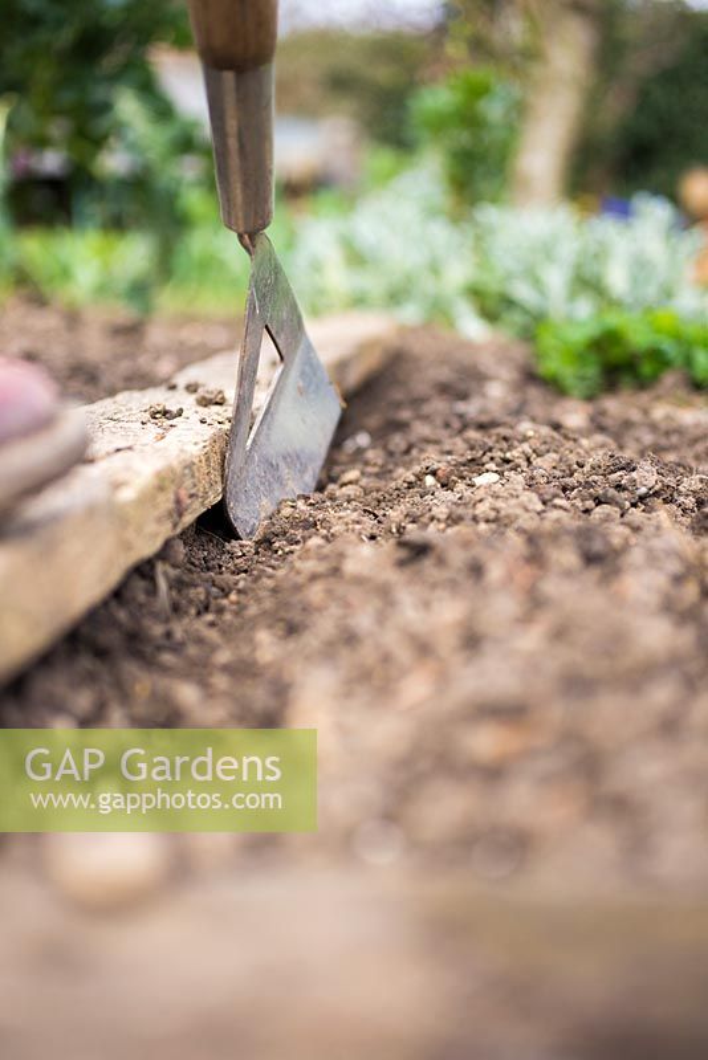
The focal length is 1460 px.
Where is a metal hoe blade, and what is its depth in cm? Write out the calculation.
Location: (284, 408)
Endpoints: (252, 535), (268, 239)
Apparent span = √((268 - 252)² + (535 - 239)²) = 296 px
Real span ≈ 13.0 cm
Distance from the camera = focal length × real span / apparent span = 1460 × 13.0 / 296 = 64.1 cm
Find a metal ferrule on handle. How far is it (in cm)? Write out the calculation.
Location: (243, 145)
Endpoints: (236, 70), (248, 235)
Apparent span = √((248 - 236)² + (235 - 70)²) = 165 px
Real span ≈ 6.3 cm
Distance from the camera = focal length × real span / apparent span = 1460 × 6.3 / 165 = 55.7 cm
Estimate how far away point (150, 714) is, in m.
0.48
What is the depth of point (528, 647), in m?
0.46
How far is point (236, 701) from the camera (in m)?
0.48
